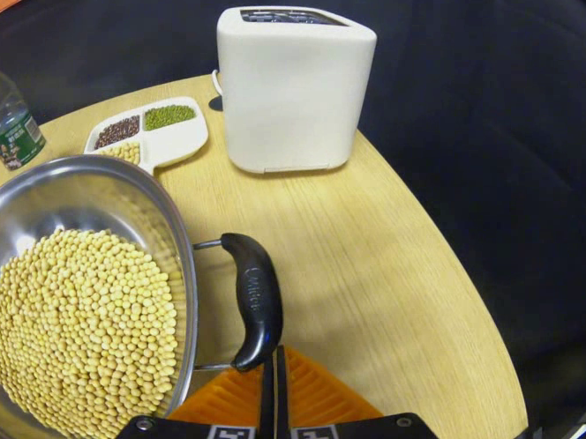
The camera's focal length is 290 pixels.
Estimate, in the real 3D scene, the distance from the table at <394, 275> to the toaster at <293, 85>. ~0.185 m
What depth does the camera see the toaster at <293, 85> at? ~0.205 m
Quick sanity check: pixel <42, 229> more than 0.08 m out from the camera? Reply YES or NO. YES
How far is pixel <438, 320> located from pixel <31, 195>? ~0.368 m
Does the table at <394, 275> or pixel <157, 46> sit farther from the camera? pixel <157, 46>
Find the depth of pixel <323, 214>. ~0.253 m
